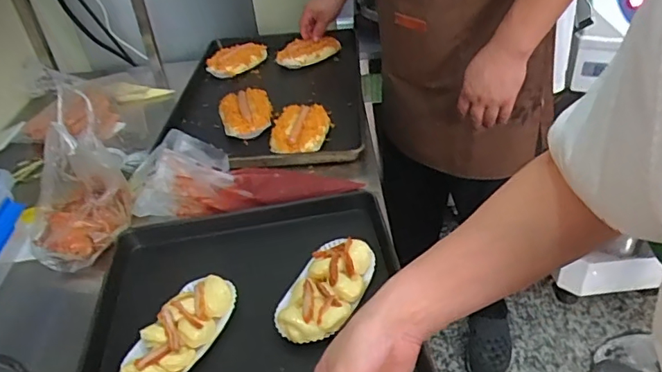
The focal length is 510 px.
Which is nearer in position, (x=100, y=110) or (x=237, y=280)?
(x=237, y=280)

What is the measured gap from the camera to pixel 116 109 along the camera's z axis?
133.6 centimetres

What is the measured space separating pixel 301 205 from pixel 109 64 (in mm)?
1354

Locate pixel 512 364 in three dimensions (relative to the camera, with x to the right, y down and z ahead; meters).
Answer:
(0.530, 0.519, 1.483)

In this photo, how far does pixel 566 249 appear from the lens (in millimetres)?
389

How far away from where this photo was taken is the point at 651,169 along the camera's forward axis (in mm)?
225

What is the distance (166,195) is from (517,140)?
0.682m

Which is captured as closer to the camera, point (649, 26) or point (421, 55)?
point (649, 26)

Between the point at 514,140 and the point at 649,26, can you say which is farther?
the point at 514,140

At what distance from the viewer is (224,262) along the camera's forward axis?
2.734 ft

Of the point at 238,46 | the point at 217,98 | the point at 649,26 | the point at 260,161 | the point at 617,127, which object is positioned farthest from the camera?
the point at 238,46

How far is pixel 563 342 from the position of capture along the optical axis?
151.6 cm

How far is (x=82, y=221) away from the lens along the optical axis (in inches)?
31.35

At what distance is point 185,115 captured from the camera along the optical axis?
48.07 inches

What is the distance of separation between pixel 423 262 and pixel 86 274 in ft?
2.112

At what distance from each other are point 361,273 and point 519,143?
516mm

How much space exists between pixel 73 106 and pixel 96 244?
1.682ft

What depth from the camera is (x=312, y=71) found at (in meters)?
1.340

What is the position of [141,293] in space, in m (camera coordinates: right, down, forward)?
(-0.308, 0.174, 0.834)

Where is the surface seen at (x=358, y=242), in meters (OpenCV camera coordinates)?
(0.039, 0.080, 0.717)

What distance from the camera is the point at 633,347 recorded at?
1.448 metres

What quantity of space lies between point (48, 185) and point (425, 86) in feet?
2.323

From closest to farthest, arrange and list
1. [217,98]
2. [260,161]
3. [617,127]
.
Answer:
1. [617,127]
2. [260,161]
3. [217,98]
